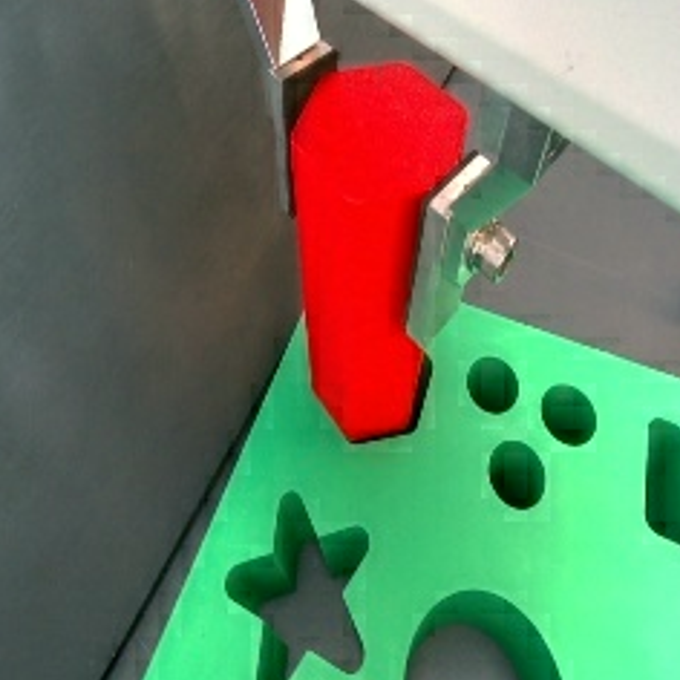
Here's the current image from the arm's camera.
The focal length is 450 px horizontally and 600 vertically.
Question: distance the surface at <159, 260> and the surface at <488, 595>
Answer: about 18.9 centimetres

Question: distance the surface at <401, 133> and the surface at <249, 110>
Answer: about 17.1 centimetres

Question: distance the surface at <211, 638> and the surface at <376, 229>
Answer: about 12.8 centimetres

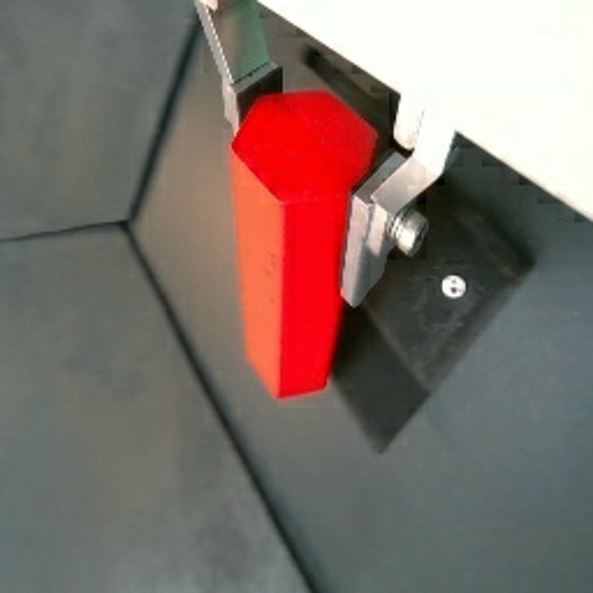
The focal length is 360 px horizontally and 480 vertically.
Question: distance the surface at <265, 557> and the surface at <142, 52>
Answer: about 33.3 centimetres

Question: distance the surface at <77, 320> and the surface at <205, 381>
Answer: about 13.8 centimetres

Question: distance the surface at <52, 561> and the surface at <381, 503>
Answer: about 25.6 centimetres

